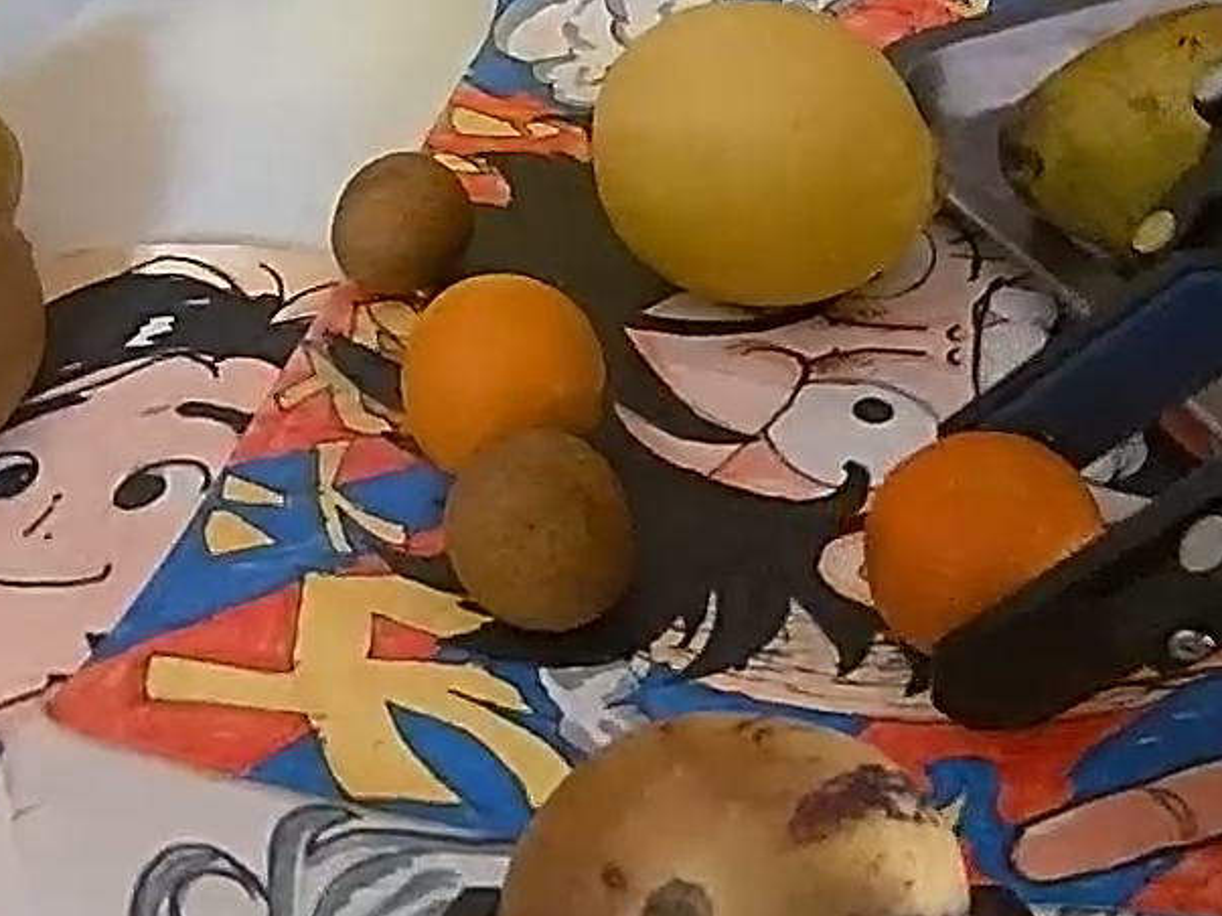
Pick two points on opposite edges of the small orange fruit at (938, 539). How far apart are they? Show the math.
Real size ≈ 3.1 cm
Edges: (869, 587), (1059, 458)
Size in pixels = √((1059 - 869)² + (587 - 458)²) = 230 px
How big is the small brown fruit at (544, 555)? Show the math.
Real size ≈ 2.9 cm
Edges: (511, 434), (565, 632)
Size in pixels = √((565 - 511)² + (632 - 434)²) = 205 px
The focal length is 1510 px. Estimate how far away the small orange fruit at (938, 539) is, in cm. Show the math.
Depth = focal length · real size / size in pixels = 1510 · 3.1 / 230 = 20.4 cm
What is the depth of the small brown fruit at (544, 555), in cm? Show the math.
Depth = focal length · real size / size in pixels = 1510 · 2.9 / 205 = 21.4 cm
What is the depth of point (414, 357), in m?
0.229
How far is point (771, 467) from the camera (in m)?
0.248
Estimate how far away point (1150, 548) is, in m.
0.169
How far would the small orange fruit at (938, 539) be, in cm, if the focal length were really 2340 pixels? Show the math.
Depth = focal length · real size / size in pixels = 2340 · 3.1 / 230 = 31.5 cm
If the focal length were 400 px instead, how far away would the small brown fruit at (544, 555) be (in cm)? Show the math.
Depth = focal length · real size / size in pixels = 400 · 2.9 / 205 = 5.7 cm
